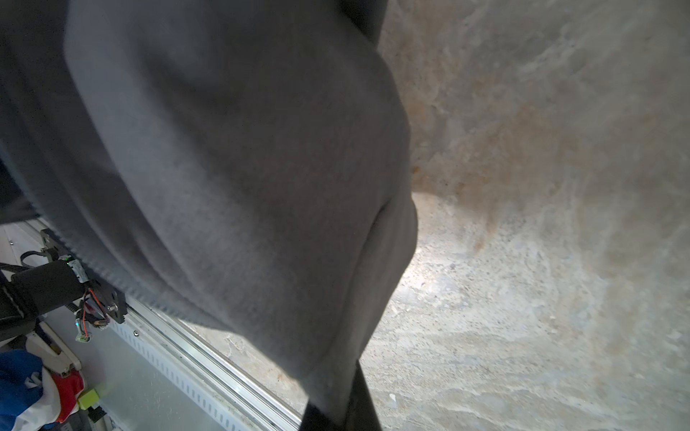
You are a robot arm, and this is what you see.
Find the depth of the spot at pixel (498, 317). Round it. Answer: 15 cm or so.
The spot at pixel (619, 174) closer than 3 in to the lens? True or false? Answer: false
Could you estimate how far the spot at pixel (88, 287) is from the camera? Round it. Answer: 38 cm or so.
